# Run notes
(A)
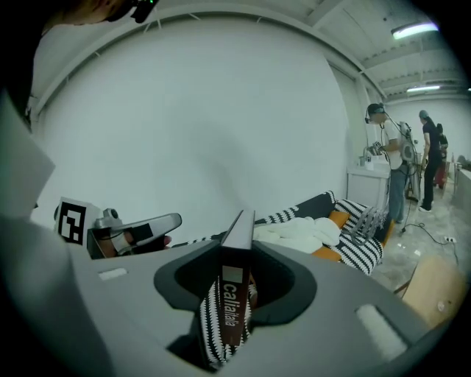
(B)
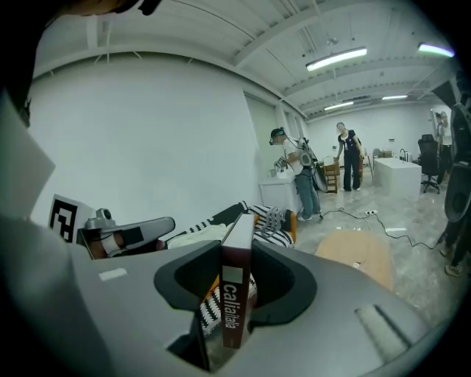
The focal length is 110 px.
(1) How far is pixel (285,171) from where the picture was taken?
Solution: roughly 162 cm
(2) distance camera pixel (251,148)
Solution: roughly 157 cm
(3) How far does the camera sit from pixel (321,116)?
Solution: roughly 342 cm
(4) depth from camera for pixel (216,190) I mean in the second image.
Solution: roughly 116 cm
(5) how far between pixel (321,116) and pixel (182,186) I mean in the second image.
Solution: roughly 538 cm
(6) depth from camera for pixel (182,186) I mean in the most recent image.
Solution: roughly 94 cm
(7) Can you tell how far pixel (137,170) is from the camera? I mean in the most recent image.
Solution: roughly 71 cm
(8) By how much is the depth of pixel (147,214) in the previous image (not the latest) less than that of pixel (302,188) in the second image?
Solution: 85 cm
